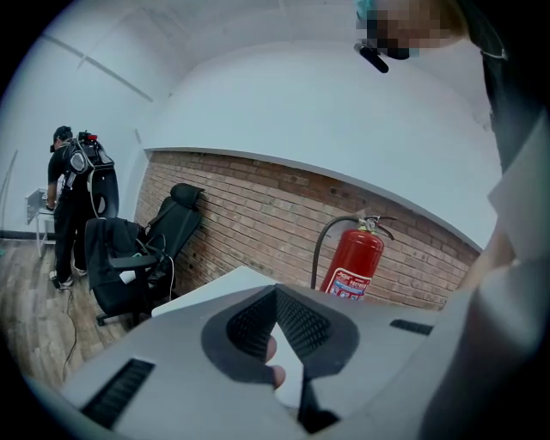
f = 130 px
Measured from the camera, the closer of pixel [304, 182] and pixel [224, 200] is pixel [304, 182].
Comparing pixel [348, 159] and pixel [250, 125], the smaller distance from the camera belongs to pixel [348, 159].
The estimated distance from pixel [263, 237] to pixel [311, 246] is 299 millimeters.
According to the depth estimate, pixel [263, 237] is 810 millimeters from the camera.
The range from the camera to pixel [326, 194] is 728 millimeters.
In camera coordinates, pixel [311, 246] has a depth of 732 millimeters.
